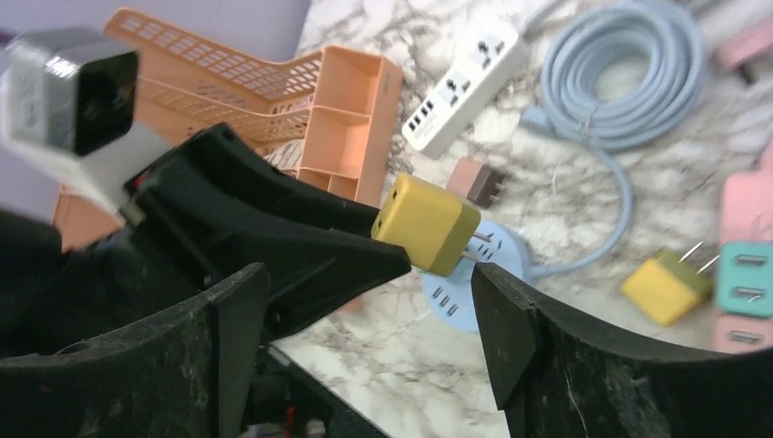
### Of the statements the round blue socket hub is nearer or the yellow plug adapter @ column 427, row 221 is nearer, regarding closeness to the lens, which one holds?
the yellow plug adapter is nearer

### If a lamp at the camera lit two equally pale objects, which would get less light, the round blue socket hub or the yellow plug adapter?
the round blue socket hub

